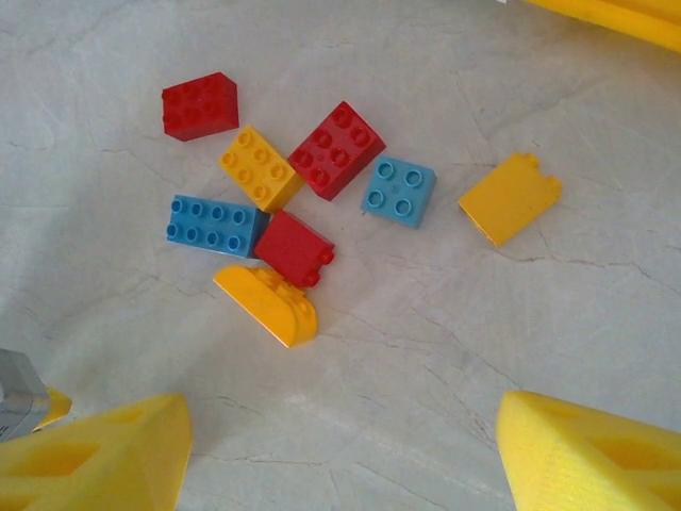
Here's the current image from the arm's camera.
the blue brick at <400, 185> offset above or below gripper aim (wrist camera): up by 0.008 meters
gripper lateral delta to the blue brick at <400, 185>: right by 0.033 meters
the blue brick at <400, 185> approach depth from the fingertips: 0.150 meters
